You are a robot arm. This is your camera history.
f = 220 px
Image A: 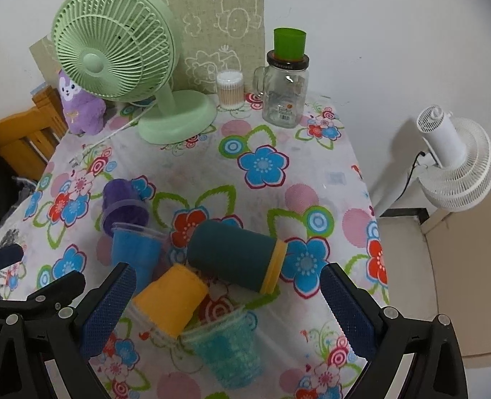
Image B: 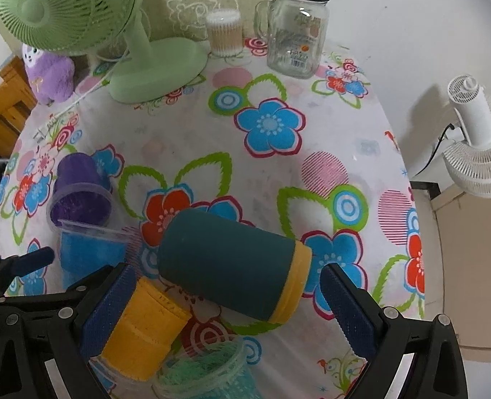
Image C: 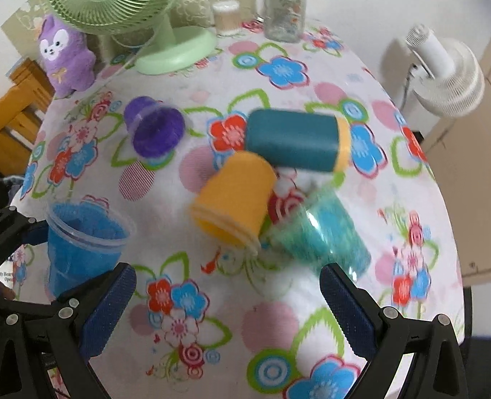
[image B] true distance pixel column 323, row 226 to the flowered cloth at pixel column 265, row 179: 0.08 meters
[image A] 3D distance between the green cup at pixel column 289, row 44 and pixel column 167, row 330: 0.41 meters
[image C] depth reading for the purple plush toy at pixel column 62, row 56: 0.26 meters
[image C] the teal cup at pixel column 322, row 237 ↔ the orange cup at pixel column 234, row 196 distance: 0.07 meters
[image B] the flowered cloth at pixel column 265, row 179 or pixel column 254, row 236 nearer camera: pixel column 254, row 236
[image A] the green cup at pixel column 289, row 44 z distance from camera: 0.28 meters
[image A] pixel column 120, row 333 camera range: 0.22 meters
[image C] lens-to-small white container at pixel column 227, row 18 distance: 0.33 meters
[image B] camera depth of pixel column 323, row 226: 0.21 meters
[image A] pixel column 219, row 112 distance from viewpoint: 0.45 meters
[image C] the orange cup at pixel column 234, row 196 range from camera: 0.17 meters
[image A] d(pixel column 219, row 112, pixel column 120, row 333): 0.45 meters
